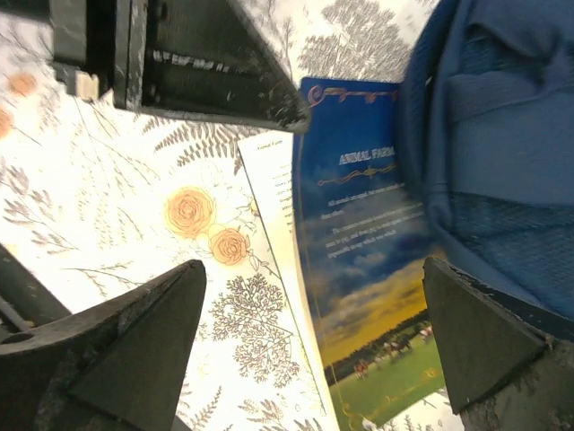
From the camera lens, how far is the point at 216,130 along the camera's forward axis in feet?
1.01

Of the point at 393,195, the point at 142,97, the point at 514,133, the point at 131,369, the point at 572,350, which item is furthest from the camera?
the point at 393,195

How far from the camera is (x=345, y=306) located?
0.24 metres

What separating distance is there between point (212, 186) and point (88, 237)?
10.2cm

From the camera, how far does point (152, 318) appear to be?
0.10 meters

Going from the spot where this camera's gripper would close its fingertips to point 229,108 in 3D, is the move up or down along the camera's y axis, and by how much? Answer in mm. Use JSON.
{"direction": "up", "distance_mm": 68}

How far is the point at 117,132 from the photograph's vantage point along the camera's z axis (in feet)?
1.04

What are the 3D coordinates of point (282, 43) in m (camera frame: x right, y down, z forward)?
(-0.003, -0.139, 0.314)

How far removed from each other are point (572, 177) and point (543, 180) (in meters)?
0.02

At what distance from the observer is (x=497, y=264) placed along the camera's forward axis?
216mm

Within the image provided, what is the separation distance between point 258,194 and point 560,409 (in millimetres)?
252

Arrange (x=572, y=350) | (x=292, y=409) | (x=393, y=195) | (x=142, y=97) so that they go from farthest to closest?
(x=292, y=409), (x=393, y=195), (x=142, y=97), (x=572, y=350)

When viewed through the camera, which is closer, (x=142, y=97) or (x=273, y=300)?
(x=142, y=97)

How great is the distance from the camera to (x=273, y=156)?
302 mm

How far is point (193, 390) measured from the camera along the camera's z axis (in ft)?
0.94

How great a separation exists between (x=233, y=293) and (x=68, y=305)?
125 millimetres

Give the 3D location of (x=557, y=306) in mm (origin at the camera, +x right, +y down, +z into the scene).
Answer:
(154, 52, 208)

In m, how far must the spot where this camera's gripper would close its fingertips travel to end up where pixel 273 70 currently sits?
0.09

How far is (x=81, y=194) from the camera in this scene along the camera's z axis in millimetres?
312

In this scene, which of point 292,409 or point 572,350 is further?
point 292,409

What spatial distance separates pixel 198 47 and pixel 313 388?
233 mm

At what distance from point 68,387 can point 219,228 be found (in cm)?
23.0

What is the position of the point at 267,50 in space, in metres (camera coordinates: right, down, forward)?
(-0.008, -0.071, 0.169)

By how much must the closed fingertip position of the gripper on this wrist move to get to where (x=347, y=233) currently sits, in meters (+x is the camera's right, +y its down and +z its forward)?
(0.028, -0.009, 0.090)

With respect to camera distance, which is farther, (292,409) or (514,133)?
(292,409)

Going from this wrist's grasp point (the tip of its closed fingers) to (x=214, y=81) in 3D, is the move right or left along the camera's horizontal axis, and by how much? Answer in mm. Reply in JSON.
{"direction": "left", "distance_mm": 41}

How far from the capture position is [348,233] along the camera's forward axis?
0.790 ft
